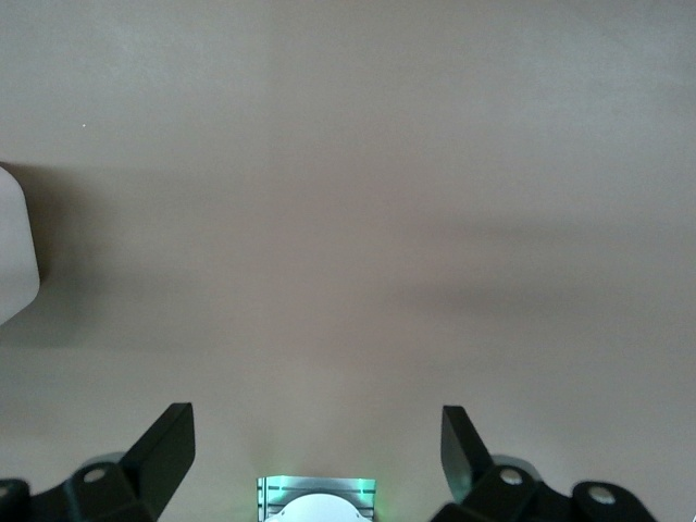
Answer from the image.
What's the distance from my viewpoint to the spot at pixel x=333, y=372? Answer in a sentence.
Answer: I'd estimate 61.6 cm.
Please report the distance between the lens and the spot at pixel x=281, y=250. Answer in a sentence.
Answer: It's 55.6 cm away.
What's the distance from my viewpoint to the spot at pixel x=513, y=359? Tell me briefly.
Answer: Roughly 61.7 cm from the viewpoint.
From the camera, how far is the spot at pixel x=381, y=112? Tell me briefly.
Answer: 50.5 cm.
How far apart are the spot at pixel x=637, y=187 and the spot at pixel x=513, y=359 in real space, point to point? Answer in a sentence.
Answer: I get 28.5 cm.
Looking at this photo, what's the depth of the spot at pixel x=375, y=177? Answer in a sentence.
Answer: I'd say 52.9 cm.
